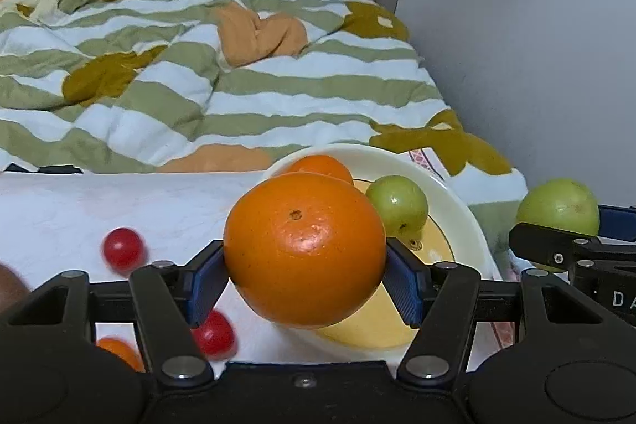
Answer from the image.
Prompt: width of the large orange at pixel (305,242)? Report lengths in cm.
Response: Best guess: 5.2 centimetres.

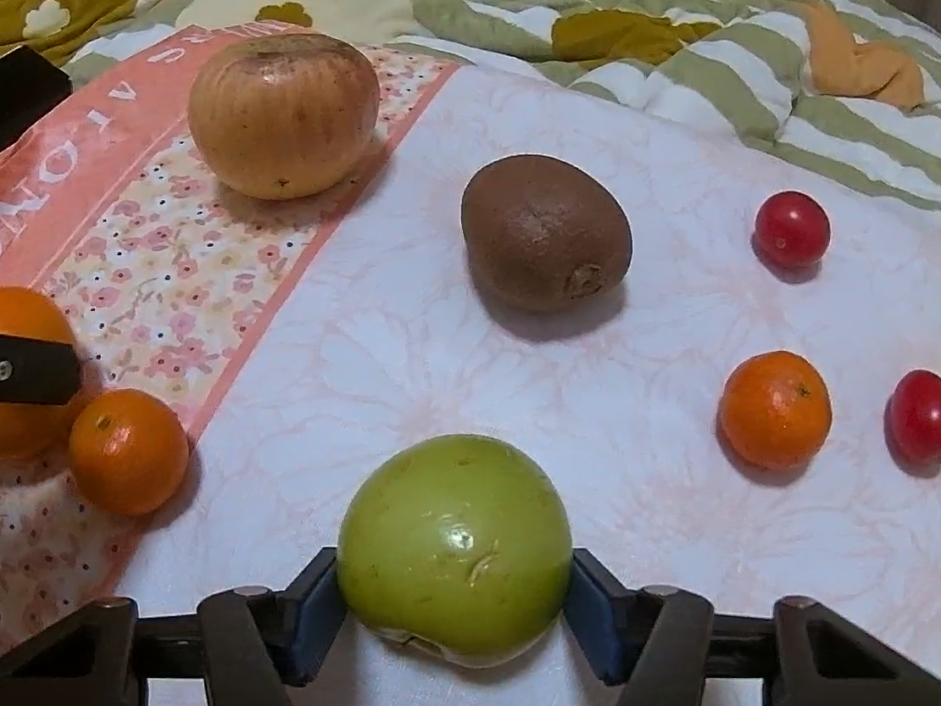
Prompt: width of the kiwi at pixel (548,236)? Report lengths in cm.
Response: Best guess: 5.1 centimetres.

